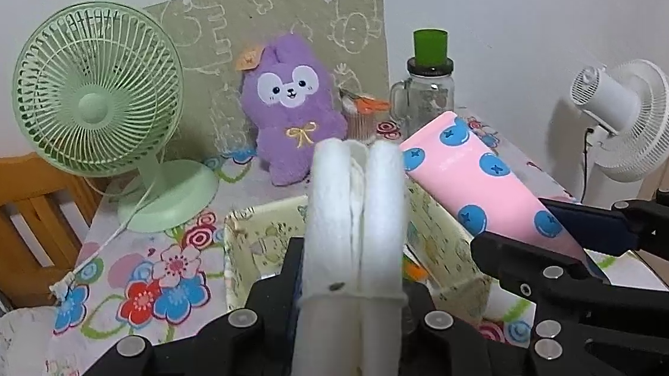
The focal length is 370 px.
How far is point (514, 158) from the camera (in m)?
0.539
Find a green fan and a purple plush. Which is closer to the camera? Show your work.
Green fan: pixel (98, 75), depth ≈ 32.1 cm
Purple plush: pixel (287, 94), depth ≈ 52.6 cm
Comparison: 32.1 < 52.6
Answer: green fan
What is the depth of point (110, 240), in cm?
45.8
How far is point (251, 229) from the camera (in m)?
0.347
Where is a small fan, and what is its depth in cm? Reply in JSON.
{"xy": [634, 102], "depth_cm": 59.6}
